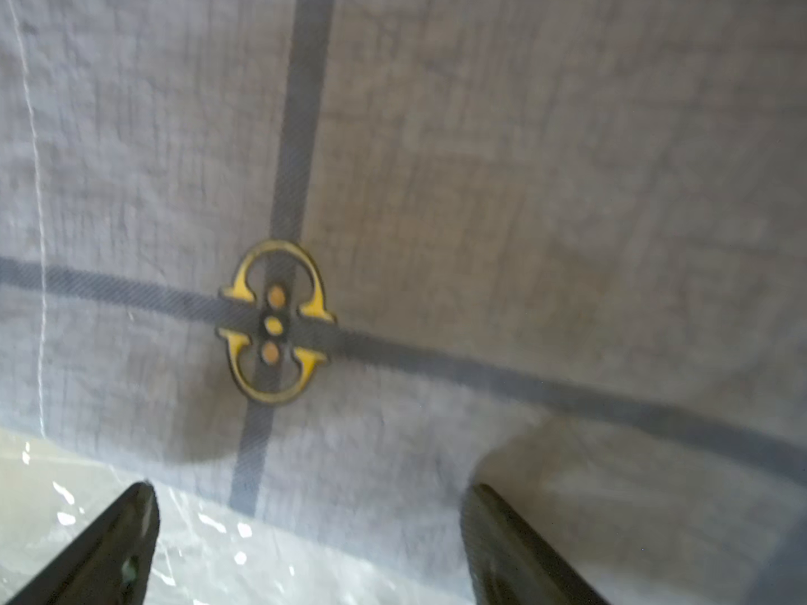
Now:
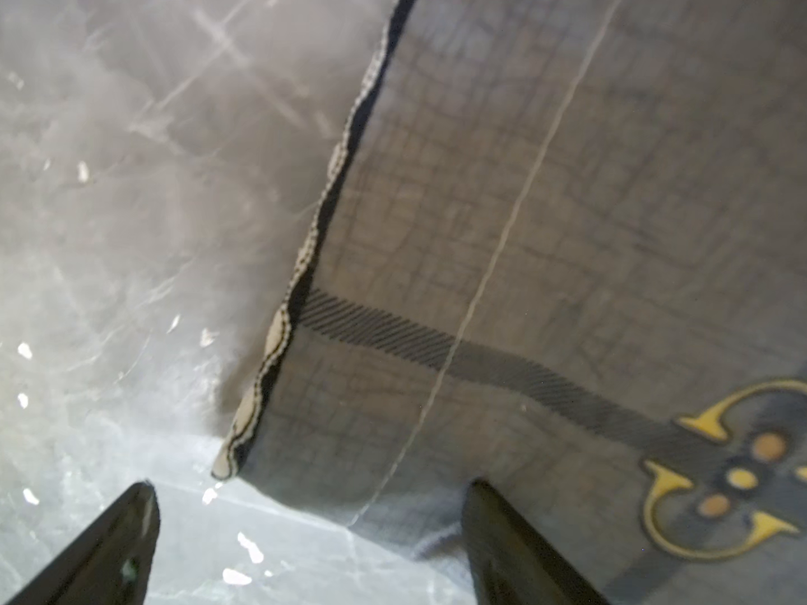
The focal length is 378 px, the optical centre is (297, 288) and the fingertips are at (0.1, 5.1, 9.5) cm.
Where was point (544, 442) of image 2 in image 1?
[156, 336]
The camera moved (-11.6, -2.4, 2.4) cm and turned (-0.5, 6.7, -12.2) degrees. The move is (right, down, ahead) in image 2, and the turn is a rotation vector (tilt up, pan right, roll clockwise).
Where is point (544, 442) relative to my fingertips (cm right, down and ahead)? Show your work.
Same point in image 1: (156, 336)
Lens distortion: small
Corrected for the turn = (156, 336) rotated by (0.5, -6.7, 12.2) degrees = (96, 298)
Parallax in x = 96 − 544 = -448 px
Pixels from centre = 96 − 297 = -201 px
Depth = (focal length × move right − pixels from centre × move ahead) ÷ parallax = (378 × (-11.6) − (-201) × 2.4) ÷ (-448) = (-4384.8 − (-482.4)) ÷ (-448) = -3902.4 ÷ (-448) = 8.7 cm
Right of the camera ≈ 5.7 cm
Down from the camera ≈ 3.3 cm
From the fingertips = (right, down, depth) − fingertips = (5.7, 3.3, 8.7) − (0.1, 5.1, 9.5) = (5.6, -1.8, -0.8) cm
Would closing now pinch that exact spot? no
